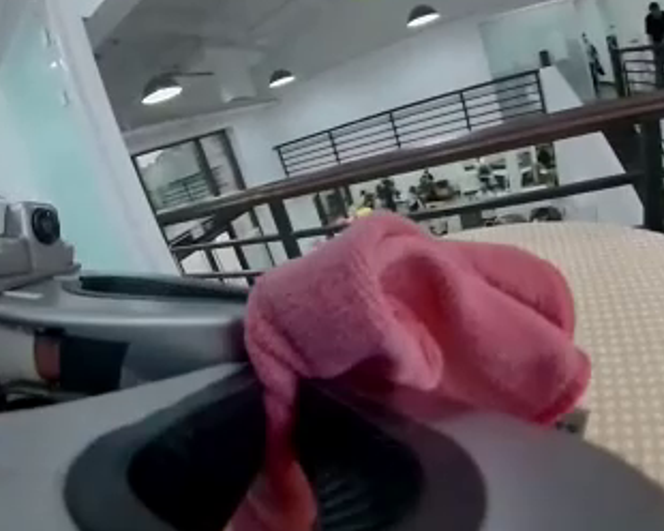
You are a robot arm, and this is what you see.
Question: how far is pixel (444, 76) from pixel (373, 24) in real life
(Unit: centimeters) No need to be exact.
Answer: ~176 cm

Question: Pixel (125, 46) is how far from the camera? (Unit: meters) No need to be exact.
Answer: ~3.53 m

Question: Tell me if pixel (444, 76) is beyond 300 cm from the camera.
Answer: Yes

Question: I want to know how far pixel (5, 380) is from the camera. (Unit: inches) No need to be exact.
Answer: ~3 in

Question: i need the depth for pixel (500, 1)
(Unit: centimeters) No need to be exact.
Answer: ~463 cm

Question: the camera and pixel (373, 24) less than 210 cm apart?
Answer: No

